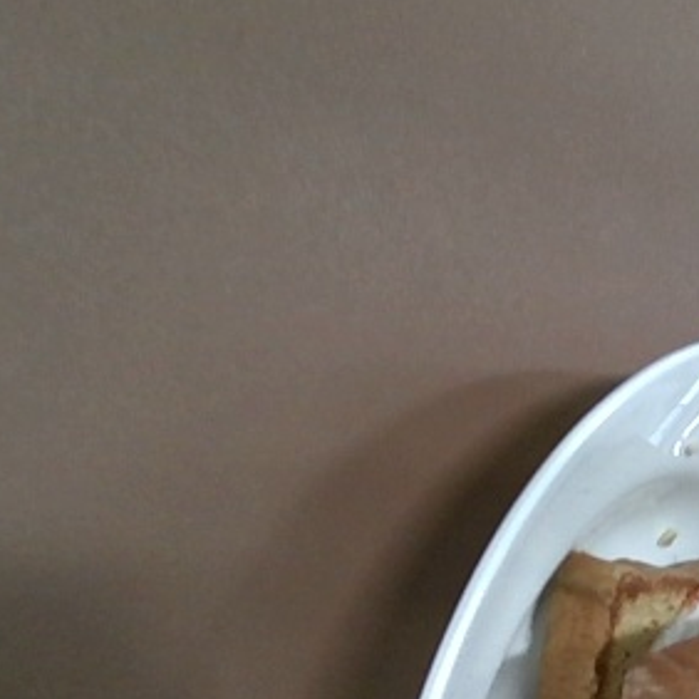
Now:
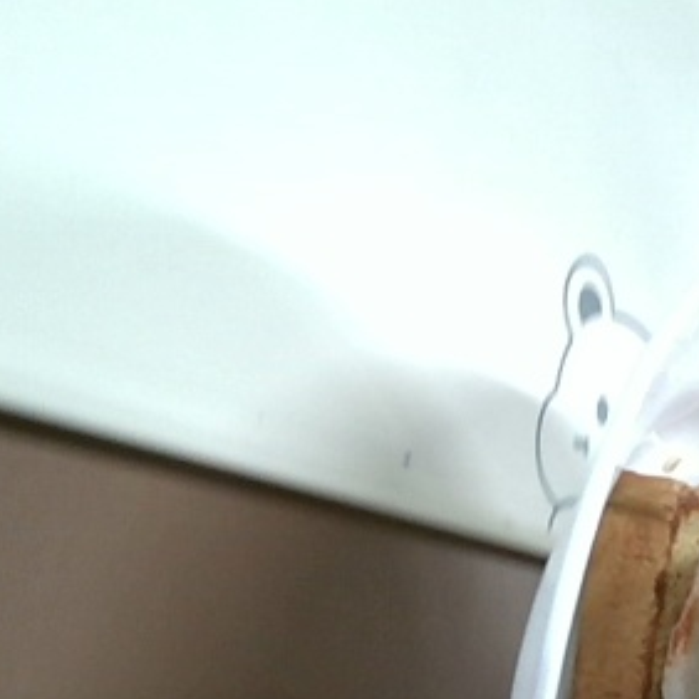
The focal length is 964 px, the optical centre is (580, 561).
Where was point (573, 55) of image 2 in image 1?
out of view
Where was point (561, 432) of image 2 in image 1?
out of view
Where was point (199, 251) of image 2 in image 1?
out of view
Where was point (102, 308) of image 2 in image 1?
out of view
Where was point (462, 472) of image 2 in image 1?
out of view
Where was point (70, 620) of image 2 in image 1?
out of view
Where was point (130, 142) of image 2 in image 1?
out of view
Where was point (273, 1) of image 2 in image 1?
out of view
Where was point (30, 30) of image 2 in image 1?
out of view
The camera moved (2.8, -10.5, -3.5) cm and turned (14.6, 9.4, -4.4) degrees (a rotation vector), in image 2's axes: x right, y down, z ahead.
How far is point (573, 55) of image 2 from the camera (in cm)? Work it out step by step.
Match in image 1: out of view, so can't triangulate
Depth by eye ≈ 32.5 cm
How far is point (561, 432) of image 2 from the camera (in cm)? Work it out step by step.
Match in image 1: out of view, so can't triangulate
Depth by eye ≈ 33.1 cm
